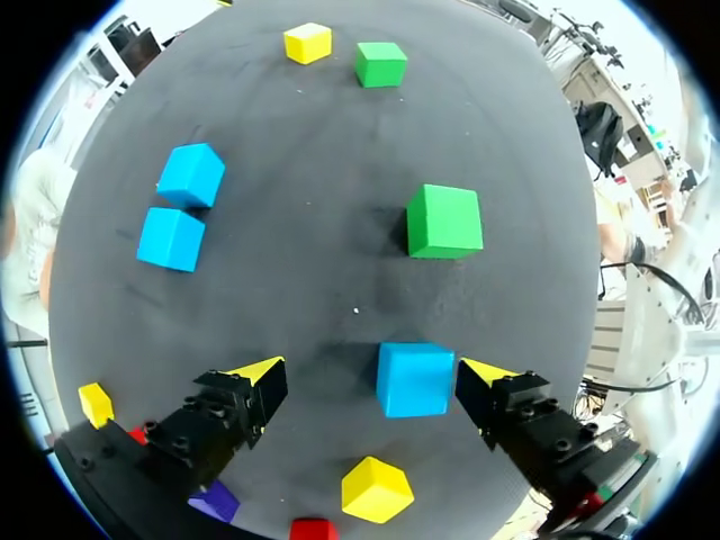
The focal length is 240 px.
The spot at pixel (x=410, y=167) appears at a camera distance of 14 cm.
Comparing how far the spot at pixel (x=304, y=432) and the spot at pixel (x=347, y=140) are from the camera, the farther is the spot at pixel (x=347, y=140).
The camera sees the spot at pixel (x=251, y=226) at a depth of 12 cm.
The spot at pixel (x=359, y=369) has a depth from the camera of 12 cm.
The spot at pixel (x=190, y=325) is at a depth of 11 cm.
The spot at pixel (x=275, y=342) has a depth from the camera of 12 cm.
The distance from the spot at pixel (x=347, y=140) to the spot at pixel (x=359, y=369) is 14 cm.
